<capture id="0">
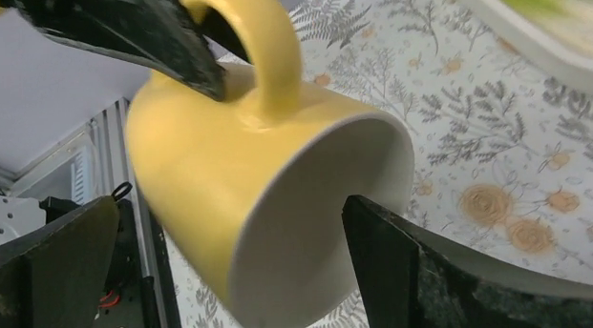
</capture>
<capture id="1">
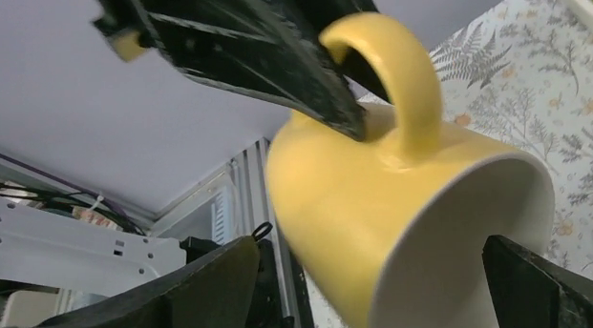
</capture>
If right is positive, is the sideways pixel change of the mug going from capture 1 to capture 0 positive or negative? Negative
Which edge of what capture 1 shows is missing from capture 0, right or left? Left
